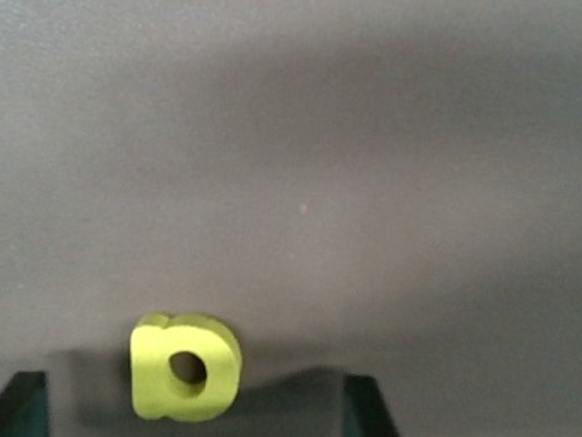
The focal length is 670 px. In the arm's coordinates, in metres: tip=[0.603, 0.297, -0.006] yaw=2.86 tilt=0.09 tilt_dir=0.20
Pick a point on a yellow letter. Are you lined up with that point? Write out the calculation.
Yellow letter: at (161, 395)
Going straight down, the gripper lands at: (200, 403)
Gap right in the picture ≈ -0.007 m
Gap up in the picture ≈ 0.007 m
Picture right, in the arm's axes = (cos(yaw), sin(yaw)) = (cos(2.86), sin(2.86)) = (-0.961, 0.278)
Picture up, in the arm's axes = (-sin(yaw), cos(yaw)) = (-0.278, -0.961)
Move = gap right * picture right + gap up * picture up = -0.007 * (-0.961, 0.278) + 0.007 * (-0.278, -0.961) = (0.005, -0.009) m
New position = tip + move = (0.603, 0.297) + (0.005, -0.009) = (0.608, 0.288) m
Distance to move = sqrt(0.005^2 + (-0.009)^2) = 0.010 m
Lined up (within 0.02 m)? 0.010 < 0.02, so yes
